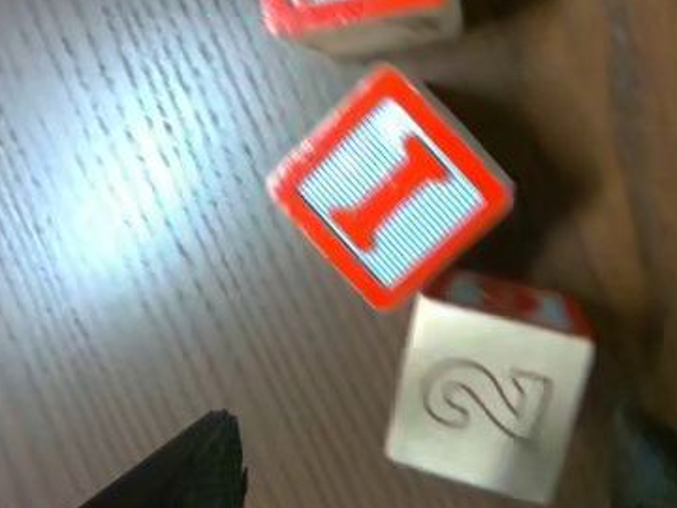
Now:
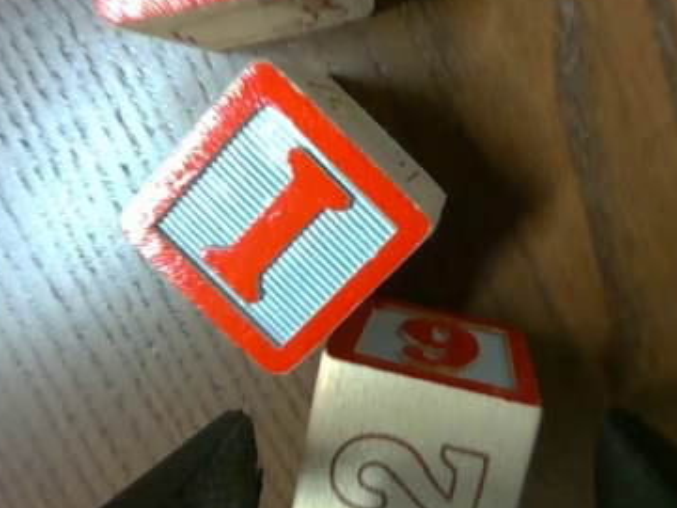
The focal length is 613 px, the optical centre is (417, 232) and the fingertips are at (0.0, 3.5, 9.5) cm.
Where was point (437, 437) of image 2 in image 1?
[509, 364]
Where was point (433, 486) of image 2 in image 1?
[505, 404]
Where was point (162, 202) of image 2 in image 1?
[300, 169]
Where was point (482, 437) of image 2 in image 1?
[545, 364]
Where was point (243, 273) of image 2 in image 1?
[360, 229]
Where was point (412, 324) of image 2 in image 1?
[485, 285]
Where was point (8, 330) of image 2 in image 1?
[140, 280]
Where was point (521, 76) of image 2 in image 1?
[580, 87]
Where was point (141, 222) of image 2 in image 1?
[281, 186]
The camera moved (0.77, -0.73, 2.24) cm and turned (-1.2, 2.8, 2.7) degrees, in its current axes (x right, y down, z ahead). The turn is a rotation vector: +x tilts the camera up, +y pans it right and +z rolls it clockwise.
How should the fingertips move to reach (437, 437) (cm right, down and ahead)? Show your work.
Match in image 1: (509, 364)
Lens distortion: small
With the camera's turn undone = (509, 364) rotated by (1.2, -2.8, -2.7) degrees = (484, 346)
Disparity in y = 346 - 437 = -91 px
Pixels from centre = 346 - 232 = 114 px
Depth = (focal length × move down - pixels from centre × move ahead) / disparity = (613 × (-0.73) - 114 × 2.24) / (-91) = (-447.49 - 255.36) / (-91) = -702.85 / (-91) = 7.7 cm
Right of the camera = (x - centre x) × depth / focal length = (437 - 417) × 7.7 / 613 = 0.3 cm
Down from the camera = (y - centre y) × depth / focal length = (437 - 232) × 7.7 / 613 = 2.6 cm
From the fingertips = (right, down, depth) - fingertips = (0.3, 2.6, 7.7) - (0.0, 3.5, 9.5) = (0.3, -0.9, -1.8) cm
Between the fingers? maybe
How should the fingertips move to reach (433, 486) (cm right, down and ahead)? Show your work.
Match in image 1: (505, 404)
Lens distortion: small
With the camera's turn undone = (505, 404) rotated by (1.2, -2.8, -2.7) degrees = (482, 386)
Disparity in y = 386 - 486 = -100 px
Pixels from centre = 386 - 232 = 154 px
Depth = (focal length × move down - pixels from centre × move ahead) / disparity = (613 × (-0.73) - 154 × 2.24) / (-100) = (-447.49 - 344.96) / (-100) = -792.45 / (-100) = 7.9 cm
Right of the camera = (x - centre x) × depth / focal length = (433 - 417) × 7.9 / 613 = 0.2 cm
Down from the camera = (y - centre y) × depth / focal length = (486 - 232) × 7.9 / 613 = 3.3 cm
From the fingertips = (right, down, depth) - fingertips = (0.2, 3.3, 7.9) - (0.0, 3.5, 9.5) = (0.2, -0.2, -1.6) cm
Between the fingers? yes
